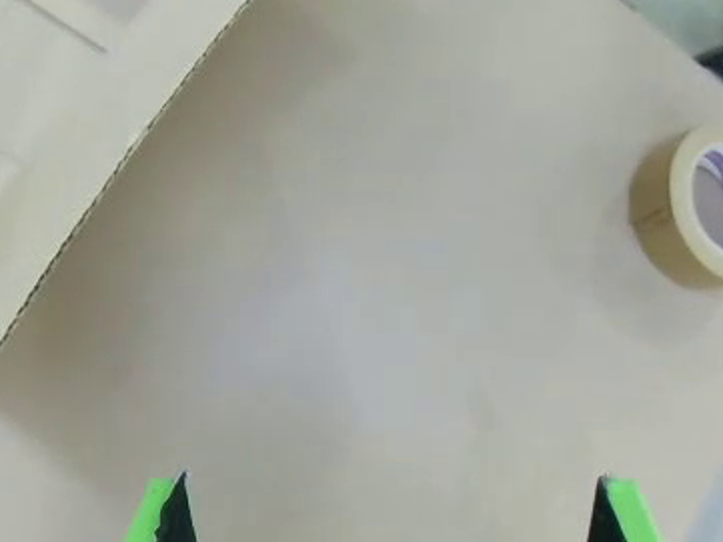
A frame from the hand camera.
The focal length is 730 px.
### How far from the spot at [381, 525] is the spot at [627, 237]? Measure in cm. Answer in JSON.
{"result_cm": 25.9}

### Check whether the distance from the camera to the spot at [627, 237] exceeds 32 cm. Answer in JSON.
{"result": true}

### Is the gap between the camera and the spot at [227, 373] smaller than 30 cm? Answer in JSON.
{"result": false}

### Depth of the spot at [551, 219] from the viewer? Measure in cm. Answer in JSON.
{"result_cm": 47.6}

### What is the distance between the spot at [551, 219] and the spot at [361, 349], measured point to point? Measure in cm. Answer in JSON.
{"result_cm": 15.7}

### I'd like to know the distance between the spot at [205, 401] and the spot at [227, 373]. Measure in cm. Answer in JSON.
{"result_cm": 2.1}

